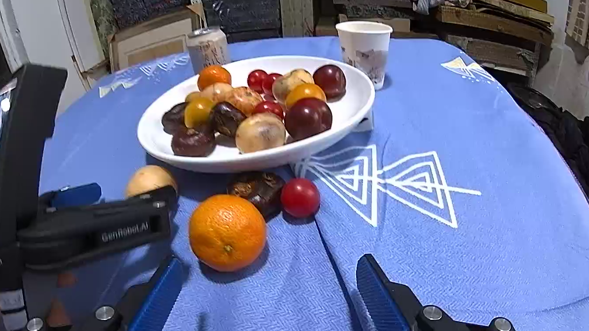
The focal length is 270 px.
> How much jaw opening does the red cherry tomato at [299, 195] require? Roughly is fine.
0.03 meters
